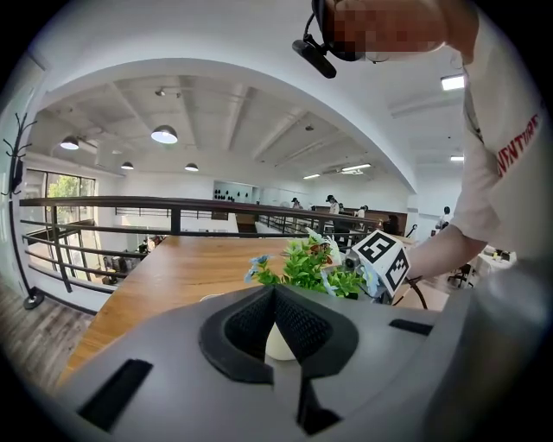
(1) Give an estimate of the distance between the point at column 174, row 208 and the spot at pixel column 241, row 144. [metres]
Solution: 5.46
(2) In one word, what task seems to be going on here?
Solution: Grasping
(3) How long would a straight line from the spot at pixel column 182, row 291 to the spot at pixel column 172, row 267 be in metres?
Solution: 0.14
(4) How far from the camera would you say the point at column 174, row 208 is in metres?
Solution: 0.74
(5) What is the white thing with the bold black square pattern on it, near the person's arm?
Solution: It looks like a visual tracking marker.
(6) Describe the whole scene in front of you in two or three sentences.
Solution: A gripper with dark, textured jaws is held over a wooden table, close to green leaves and artificial-looking flowers. A person in a white shirt with red lettering stands on the right, near a white piece with a black square pattern. Behind the table, dark railings overlook a bright, white-walled space with ceiling lights and windows.
